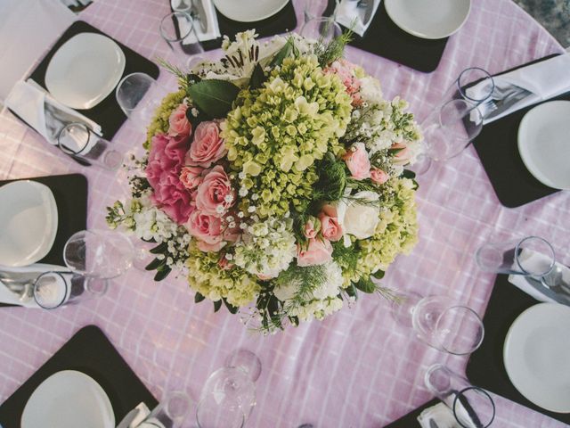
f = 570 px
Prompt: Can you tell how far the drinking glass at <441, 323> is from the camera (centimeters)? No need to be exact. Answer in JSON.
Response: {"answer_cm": 106}

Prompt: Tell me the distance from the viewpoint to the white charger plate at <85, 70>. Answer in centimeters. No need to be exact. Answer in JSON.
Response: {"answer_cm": 120}

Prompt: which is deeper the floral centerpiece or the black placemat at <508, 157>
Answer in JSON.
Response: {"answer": "black placemat"}

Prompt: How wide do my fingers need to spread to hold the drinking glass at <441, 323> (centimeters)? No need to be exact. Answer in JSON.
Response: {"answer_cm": 9}

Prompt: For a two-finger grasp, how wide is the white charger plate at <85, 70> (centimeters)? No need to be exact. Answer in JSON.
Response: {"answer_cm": 17}

